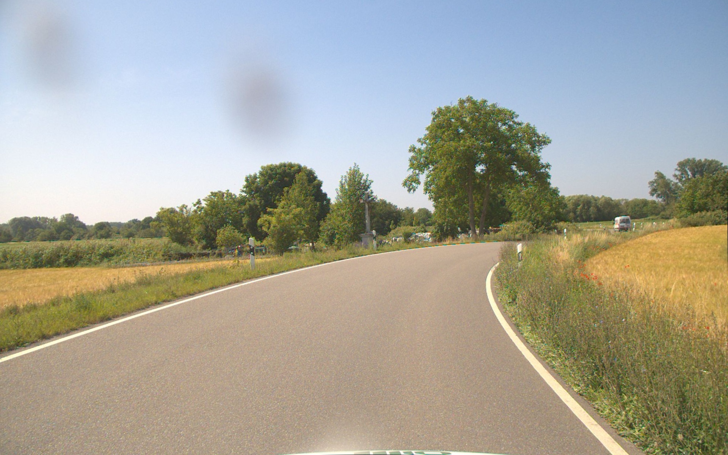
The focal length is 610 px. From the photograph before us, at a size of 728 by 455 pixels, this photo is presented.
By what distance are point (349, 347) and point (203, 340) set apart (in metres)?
1.91

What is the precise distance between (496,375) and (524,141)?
47128 millimetres

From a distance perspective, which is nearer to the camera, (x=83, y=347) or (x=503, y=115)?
(x=83, y=347)

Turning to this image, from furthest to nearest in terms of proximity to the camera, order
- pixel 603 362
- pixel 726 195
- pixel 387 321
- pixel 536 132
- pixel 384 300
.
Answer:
pixel 726 195 → pixel 536 132 → pixel 384 300 → pixel 387 321 → pixel 603 362

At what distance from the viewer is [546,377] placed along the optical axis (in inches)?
250

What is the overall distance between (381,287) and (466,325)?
5.15 metres

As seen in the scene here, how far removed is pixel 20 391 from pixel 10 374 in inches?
25.3

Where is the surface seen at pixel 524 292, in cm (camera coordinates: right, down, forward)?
(248, 105, 984)

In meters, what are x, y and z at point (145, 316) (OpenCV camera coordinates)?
(-3.55, 1.40, 9.65)

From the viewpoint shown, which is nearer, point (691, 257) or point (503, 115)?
point (691, 257)

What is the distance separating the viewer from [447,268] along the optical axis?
2076cm

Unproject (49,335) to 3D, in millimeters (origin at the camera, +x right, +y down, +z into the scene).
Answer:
(-4059, 1344, 7746)

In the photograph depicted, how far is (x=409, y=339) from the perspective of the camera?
322 inches

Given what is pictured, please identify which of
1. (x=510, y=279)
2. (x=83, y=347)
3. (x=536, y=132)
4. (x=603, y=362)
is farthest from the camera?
(x=536, y=132)

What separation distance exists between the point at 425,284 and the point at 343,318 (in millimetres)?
5809

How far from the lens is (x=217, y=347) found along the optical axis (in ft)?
24.5

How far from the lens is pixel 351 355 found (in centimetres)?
709

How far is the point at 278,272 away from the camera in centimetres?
1793

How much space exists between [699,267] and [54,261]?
194ft

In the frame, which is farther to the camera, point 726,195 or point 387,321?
point 726,195

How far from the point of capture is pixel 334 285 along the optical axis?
14.8 meters

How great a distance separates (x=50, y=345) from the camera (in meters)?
7.33

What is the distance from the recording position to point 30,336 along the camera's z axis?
7.54 meters
